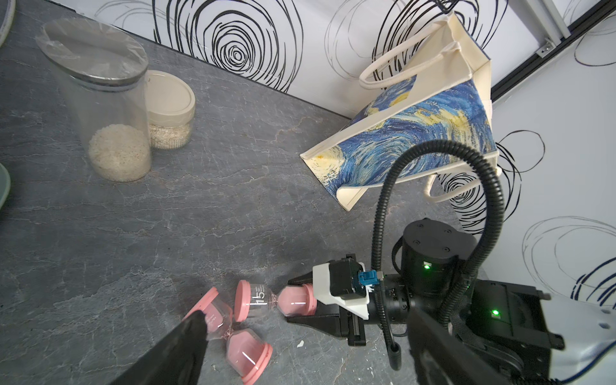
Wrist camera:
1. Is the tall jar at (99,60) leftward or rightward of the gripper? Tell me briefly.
Easy: left.
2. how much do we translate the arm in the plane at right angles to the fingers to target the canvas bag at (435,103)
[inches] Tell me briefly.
7.3 inches right and 2.3 inches up in the tool frame.
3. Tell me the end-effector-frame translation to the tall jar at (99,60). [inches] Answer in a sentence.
In the end effector's own frame, reaching the tall jar at (99,60) takes a move of 6.8 inches left, 4.0 inches up and 5.7 inches forward.
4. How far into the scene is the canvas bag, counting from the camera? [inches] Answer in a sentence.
I'd estimate 12.1 inches.
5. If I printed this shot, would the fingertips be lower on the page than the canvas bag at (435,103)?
Yes.
